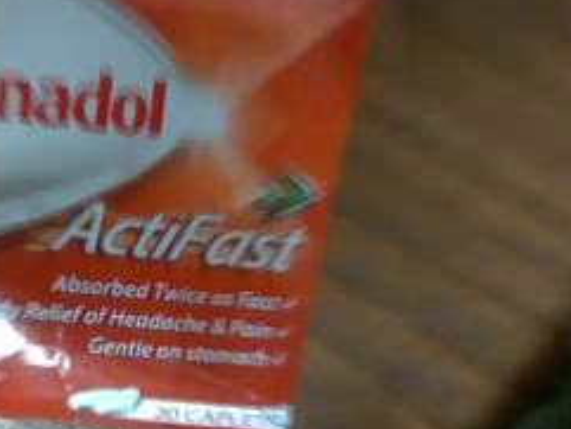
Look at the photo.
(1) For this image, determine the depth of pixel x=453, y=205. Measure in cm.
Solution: 17.6 centimeters
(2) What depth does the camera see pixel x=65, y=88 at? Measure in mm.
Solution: 116 millimeters
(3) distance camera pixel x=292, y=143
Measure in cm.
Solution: 13.0 centimeters
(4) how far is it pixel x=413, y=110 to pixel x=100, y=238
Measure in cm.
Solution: 7.7 centimeters
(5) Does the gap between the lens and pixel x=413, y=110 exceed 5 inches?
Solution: yes
